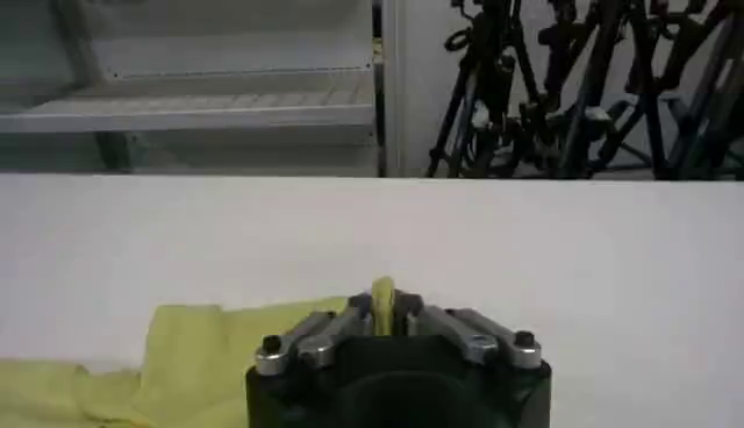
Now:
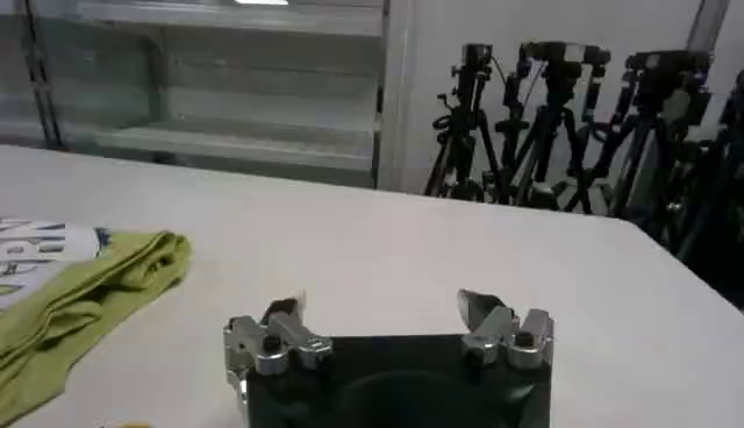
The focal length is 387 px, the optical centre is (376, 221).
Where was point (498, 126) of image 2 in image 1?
[542, 35]
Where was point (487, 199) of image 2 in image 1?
[524, 141]
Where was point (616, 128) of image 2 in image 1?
[694, 18]
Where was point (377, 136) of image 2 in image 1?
[379, 71]
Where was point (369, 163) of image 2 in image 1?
[371, 112]
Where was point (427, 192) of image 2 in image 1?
[442, 140]
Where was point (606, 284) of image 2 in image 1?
out of view
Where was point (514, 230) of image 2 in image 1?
[707, 247]
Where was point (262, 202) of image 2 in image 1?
[203, 244]
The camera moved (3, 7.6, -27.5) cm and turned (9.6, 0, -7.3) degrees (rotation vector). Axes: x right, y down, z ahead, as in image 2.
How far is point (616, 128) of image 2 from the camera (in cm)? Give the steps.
Match in image 1: (694, 18)
Lens distortion: small
With the camera's turn undone = (694, 18) rotated by (-9.6, 0, 7.3) degrees = (693, 133)
Disparity in x = 693 - 616 = 77 px
Pixels from centre = 693 - 376 = 317 px
Depth = (focal length · move right - pixels from centre · move ahead) / disparity = (387 · 3 - 317 · (-27.5)) / 77 = (1161 - (-8717.5)) / 77 = 9878.5 / 77 = 128.3 cm
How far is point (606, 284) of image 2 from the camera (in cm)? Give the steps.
Match in image 1: out of view, so can't triangulate
Depth by eye ≈ 40.7 cm
